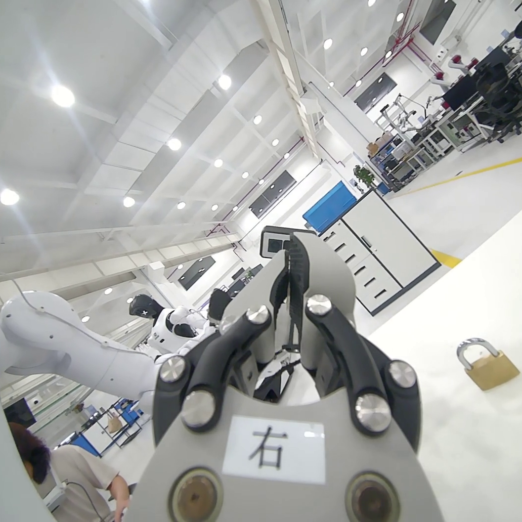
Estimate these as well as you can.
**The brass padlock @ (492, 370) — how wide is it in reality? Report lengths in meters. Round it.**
0.04 meters

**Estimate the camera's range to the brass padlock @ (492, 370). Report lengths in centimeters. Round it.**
24 centimeters

